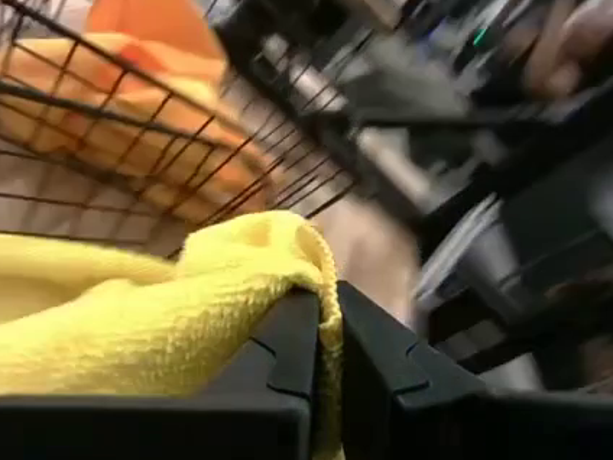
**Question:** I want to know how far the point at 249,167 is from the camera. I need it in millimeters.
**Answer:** 358 millimeters

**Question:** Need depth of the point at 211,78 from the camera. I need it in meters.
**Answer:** 0.410 meters

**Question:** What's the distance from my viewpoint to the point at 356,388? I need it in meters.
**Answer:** 0.077 meters

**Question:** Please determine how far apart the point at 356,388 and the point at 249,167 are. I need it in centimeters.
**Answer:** 29.5 centimeters

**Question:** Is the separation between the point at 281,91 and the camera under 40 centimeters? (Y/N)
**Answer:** N

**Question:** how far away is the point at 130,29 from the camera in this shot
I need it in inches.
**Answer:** 14.7 inches

